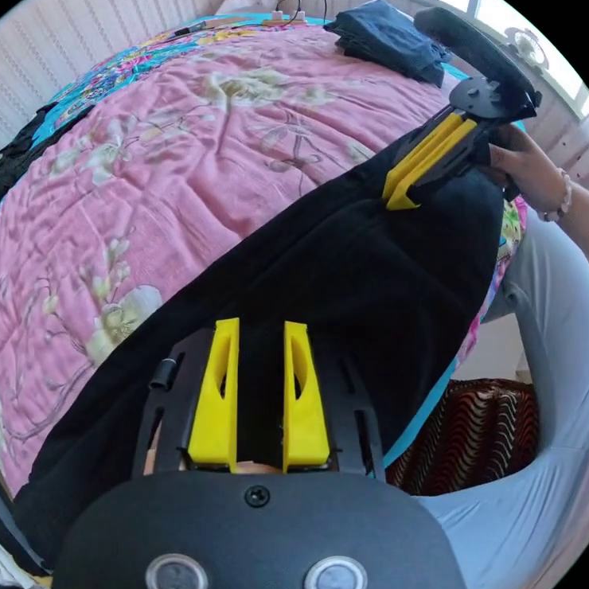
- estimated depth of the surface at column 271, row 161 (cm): 26.6
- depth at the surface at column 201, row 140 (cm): 28.5
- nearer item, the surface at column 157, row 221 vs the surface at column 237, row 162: surface at column 157, row 221
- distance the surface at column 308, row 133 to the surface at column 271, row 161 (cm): 8.5
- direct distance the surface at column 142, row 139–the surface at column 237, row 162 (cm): 21.9
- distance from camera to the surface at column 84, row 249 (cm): 21.4
